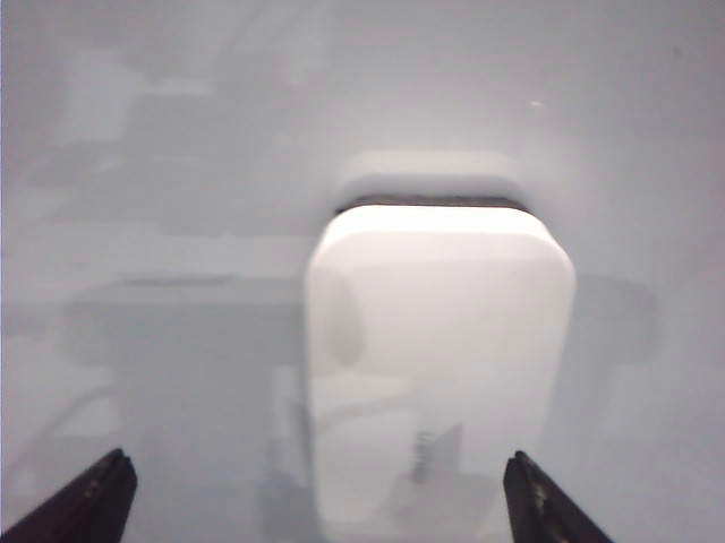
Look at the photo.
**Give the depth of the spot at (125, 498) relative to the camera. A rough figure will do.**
around 0.09 meters

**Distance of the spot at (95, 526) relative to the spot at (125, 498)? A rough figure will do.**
around 0.01 meters

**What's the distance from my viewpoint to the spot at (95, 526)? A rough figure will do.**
around 0.08 meters

